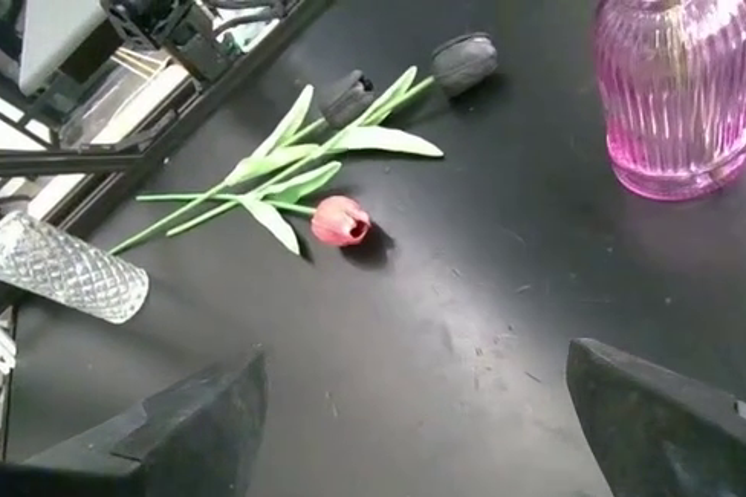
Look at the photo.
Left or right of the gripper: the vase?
right
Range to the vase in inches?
7.9
